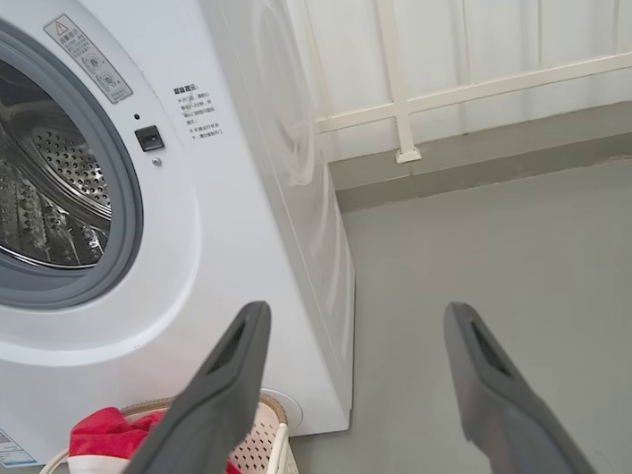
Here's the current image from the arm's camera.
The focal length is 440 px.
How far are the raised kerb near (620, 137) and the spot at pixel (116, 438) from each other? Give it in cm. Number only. 130.2
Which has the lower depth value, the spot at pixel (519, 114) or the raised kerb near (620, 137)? raised kerb near (620, 137)
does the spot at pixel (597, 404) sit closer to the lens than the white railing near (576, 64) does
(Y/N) Y.
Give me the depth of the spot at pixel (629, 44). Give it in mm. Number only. 1227
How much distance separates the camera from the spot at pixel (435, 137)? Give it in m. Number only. 1.428
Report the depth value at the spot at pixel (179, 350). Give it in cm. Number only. 54.2
